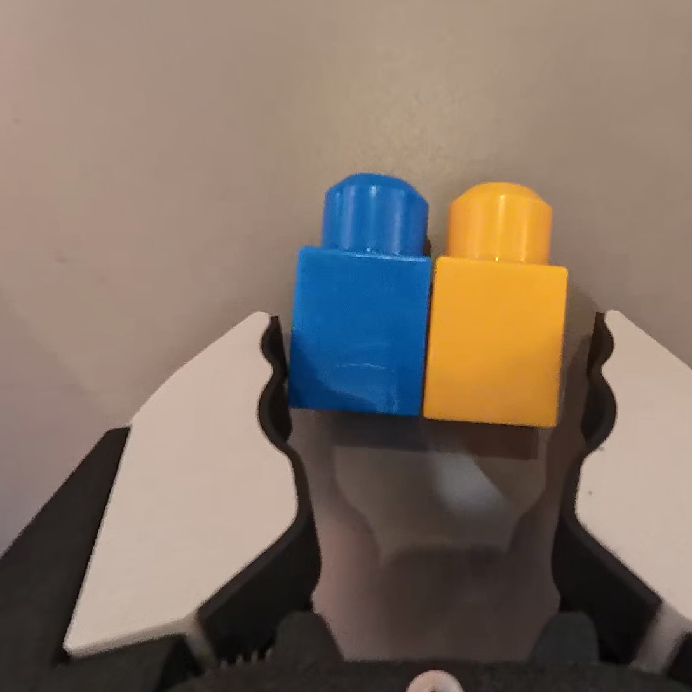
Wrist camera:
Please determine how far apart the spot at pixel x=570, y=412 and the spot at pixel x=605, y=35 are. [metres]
Looks like 0.112m.
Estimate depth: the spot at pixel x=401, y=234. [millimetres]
Roughly 120mm from the viewpoint.
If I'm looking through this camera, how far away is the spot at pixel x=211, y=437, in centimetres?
The spot at pixel x=211, y=437 sits about 9.1cm away.
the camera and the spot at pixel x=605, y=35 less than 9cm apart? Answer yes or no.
No
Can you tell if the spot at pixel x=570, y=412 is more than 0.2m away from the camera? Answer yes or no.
No
